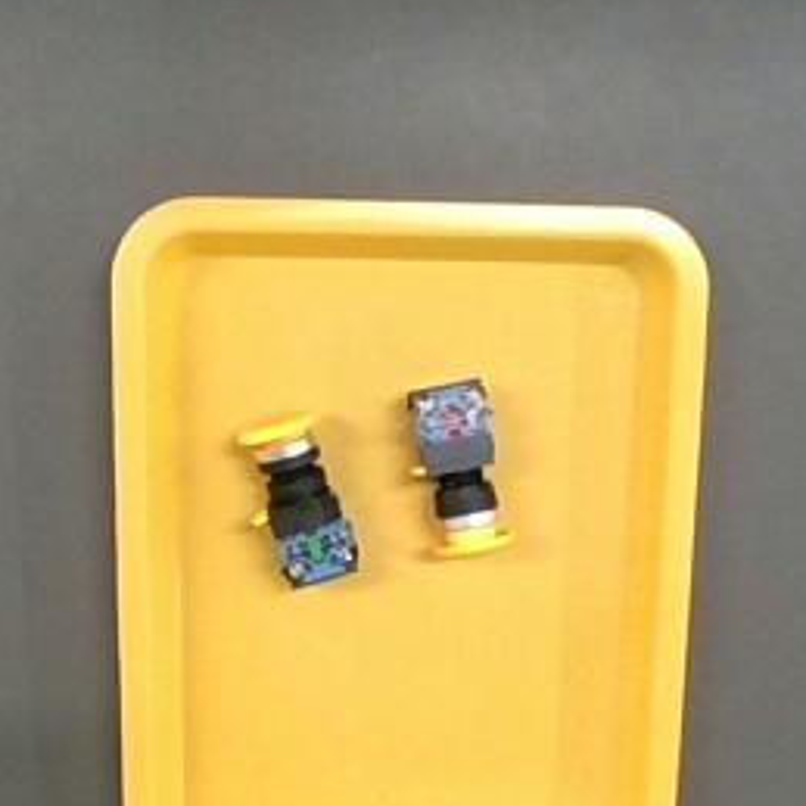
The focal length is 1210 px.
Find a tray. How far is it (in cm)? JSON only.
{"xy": [412, 732], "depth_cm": 60.0}
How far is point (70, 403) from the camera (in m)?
0.566
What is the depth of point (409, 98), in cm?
54.6
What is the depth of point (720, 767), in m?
0.612
